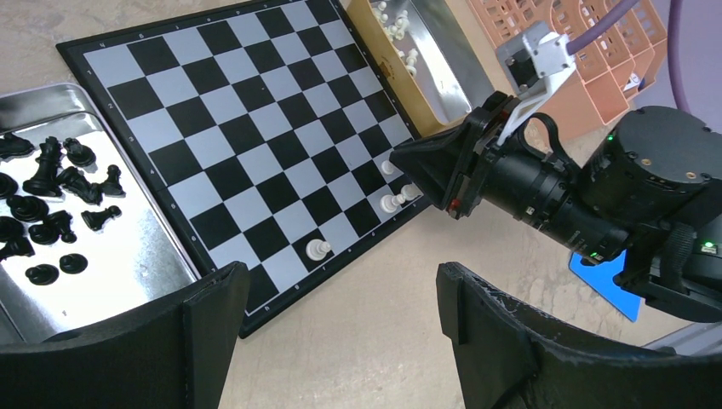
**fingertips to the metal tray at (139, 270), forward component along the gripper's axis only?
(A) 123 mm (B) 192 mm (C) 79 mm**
(C)

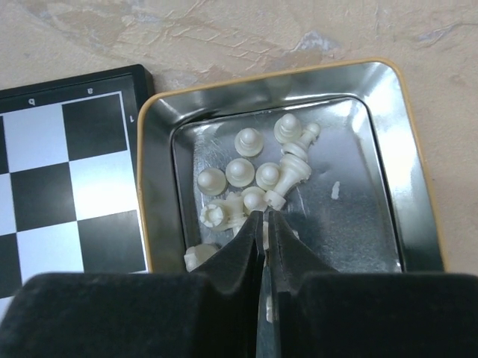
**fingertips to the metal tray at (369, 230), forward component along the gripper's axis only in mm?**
8 mm

